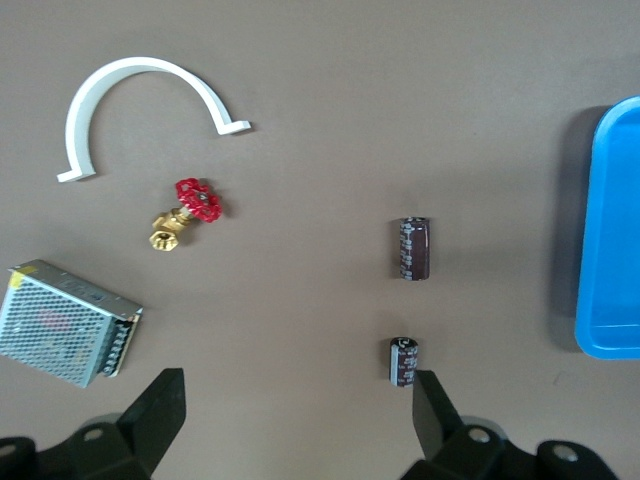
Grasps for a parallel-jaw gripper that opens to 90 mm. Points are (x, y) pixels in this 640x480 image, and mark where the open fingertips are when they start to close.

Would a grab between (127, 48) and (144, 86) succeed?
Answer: Yes

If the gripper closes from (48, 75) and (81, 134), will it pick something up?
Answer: No

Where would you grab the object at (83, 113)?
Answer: [[123, 52], [135, 85]]

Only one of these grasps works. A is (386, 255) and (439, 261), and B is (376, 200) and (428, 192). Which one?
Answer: A

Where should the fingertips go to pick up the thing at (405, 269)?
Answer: [[389, 247], [435, 244]]

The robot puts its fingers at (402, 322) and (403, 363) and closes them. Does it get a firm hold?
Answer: No

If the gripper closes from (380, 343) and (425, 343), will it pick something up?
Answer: Yes

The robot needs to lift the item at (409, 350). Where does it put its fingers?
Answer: [[380, 357], [422, 358]]

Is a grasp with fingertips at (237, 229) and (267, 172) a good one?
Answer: No

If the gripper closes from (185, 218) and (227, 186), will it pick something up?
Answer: Yes

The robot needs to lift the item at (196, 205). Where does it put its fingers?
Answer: [[172, 174], [231, 223]]

